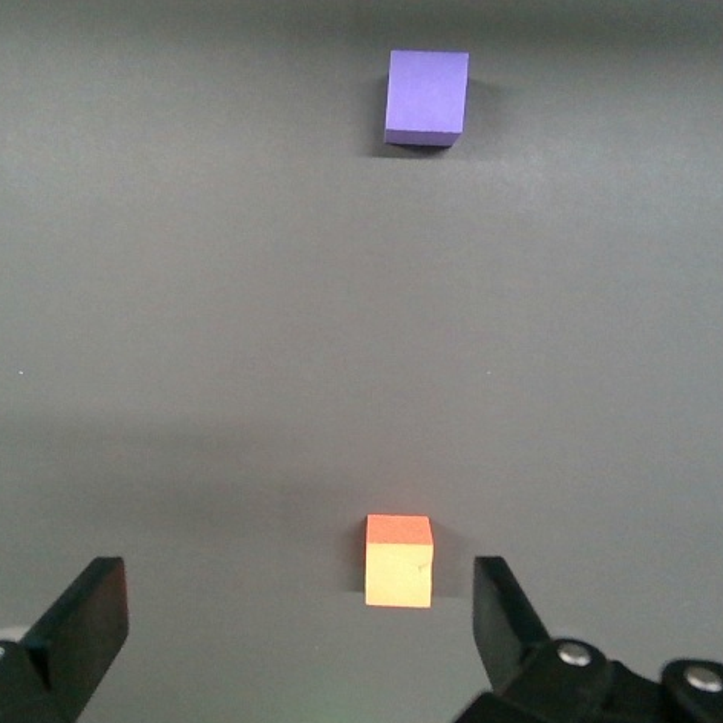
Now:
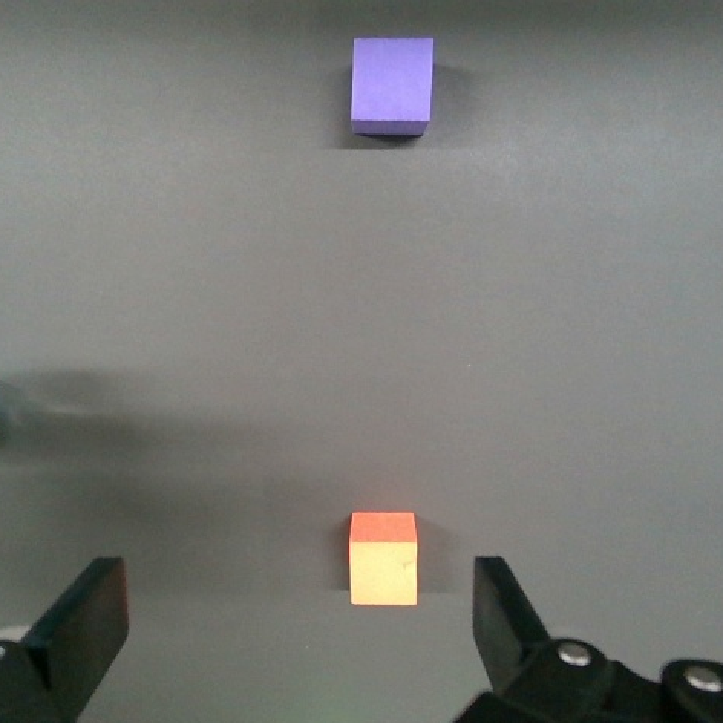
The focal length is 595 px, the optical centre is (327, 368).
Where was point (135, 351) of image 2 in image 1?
[160, 348]
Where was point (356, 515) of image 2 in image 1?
[371, 517]
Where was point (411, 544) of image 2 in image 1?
[426, 547]
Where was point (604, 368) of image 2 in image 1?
[621, 380]
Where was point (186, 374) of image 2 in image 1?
[209, 372]
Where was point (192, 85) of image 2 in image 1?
[228, 89]
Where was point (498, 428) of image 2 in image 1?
[515, 435]
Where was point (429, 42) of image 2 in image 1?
[464, 56]
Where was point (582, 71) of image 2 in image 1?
[609, 90]
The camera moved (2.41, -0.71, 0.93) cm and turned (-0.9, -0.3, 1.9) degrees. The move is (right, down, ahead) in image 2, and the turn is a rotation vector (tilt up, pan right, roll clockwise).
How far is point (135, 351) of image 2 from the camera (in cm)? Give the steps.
Same point in image 1: (160, 348)
Lens distortion: small
Without the rotation = (160, 348) rotated by (0.9, 0.3, -1.9) degrees = (163, 344)
Disparity in x = 163 - 135 = 28 px
Pixels from centre = 163 - 327 = -164 px
Depth = (focal length * move right - pixels from centre * move ahead) / disparity = (595 * 2.41 - (-164) * 0.93) / 28 = (1433.95 - (-152.52)) / 28 = 1586.47 / 28 = 56.7 cm
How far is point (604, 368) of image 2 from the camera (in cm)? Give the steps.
Same point in image 1: (621, 380)
Lens distortion: small
Without the rotation = (621, 380) rotated by (0.9, 0.3, -1.9) degrees = (625, 361)
Disparity in x = 625 - 604 = 21 px
Pixels from centre = 625 - 327 = 298 px
Depth = (focal length * move right - pixels from centre * move ahead) / disparity = (595 * 2.41 - 298 * 0.93) / 21 = (1433.95 - 277.14) / 21 = 1156.81 / 21 = 55.1 cm
